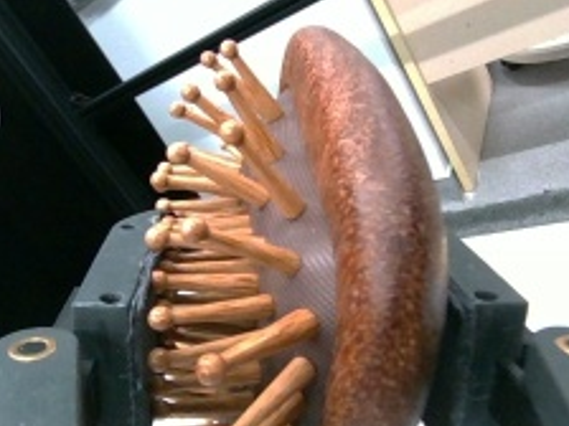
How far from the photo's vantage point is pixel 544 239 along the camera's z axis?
1.169ft

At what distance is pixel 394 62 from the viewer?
1.311 m

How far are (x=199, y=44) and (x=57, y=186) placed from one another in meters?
0.599

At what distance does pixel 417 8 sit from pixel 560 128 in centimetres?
53.5

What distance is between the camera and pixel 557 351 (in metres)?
0.076

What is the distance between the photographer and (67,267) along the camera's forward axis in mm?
1425

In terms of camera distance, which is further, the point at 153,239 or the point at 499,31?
the point at 499,31

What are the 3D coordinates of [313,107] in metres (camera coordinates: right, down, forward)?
(0.004, -0.016, 0.087)

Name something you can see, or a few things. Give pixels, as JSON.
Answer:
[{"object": "bristle pegs", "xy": [224, 335]}]

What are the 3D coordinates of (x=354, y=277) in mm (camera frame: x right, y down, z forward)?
(8, 8, 68)

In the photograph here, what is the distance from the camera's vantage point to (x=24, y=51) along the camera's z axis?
1.263 metres

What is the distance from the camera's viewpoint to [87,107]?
1335mm

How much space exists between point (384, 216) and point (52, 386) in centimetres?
4.5

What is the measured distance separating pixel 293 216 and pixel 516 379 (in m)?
0.039

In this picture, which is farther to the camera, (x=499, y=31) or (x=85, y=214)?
(x=85, y=214)

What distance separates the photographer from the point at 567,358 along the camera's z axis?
0.243 ft

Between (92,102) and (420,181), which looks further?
(92,102)

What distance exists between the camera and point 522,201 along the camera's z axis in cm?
134.6
